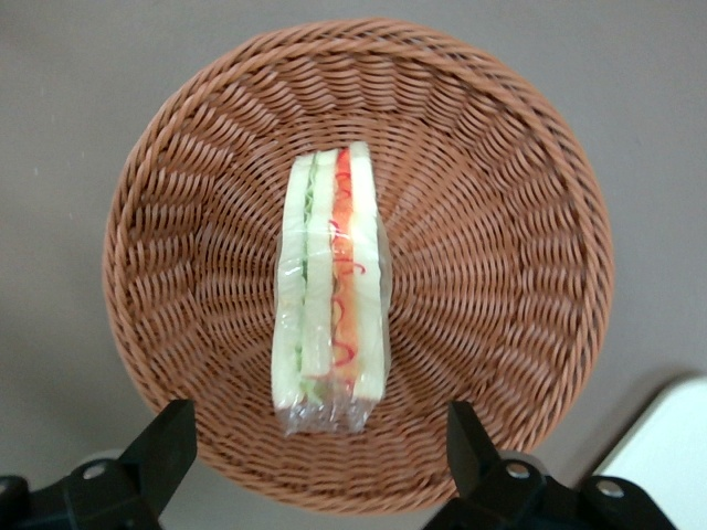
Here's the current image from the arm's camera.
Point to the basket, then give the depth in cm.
(497, 276), 28.3 centimeters

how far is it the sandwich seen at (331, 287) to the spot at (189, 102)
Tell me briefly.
Straight-line distance, the sandwich seen at (331, 287) to the spot at (189, 102): 12.5 centimeters.

